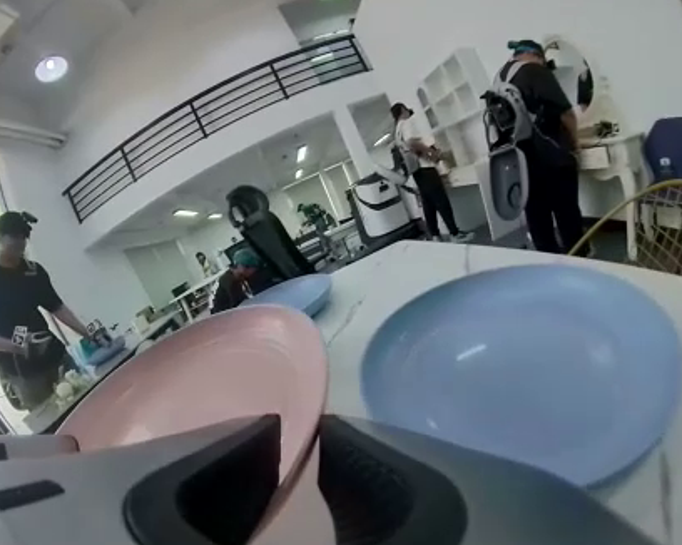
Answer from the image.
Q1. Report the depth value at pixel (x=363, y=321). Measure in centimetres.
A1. 35.7 cm

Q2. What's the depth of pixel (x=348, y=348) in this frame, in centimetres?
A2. 30.7 cm

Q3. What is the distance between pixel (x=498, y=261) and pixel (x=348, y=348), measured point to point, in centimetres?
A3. 27.0 cm

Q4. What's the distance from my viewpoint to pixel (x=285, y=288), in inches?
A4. 23.4 in

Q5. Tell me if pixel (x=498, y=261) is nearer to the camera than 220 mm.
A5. no

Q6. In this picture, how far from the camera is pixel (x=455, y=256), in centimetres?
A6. 45.6 cm

